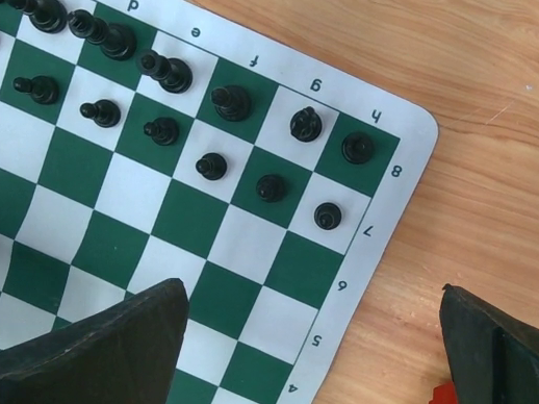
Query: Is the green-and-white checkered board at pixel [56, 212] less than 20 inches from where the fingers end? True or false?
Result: True
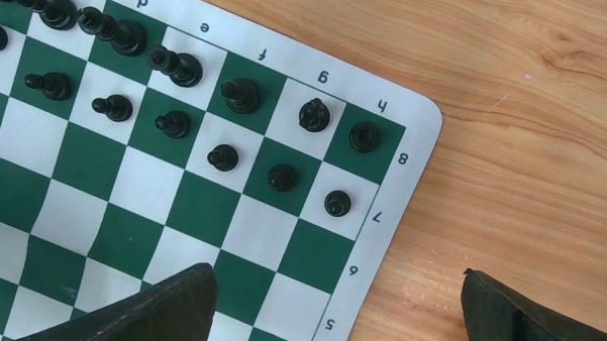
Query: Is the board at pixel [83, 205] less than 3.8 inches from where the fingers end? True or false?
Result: False
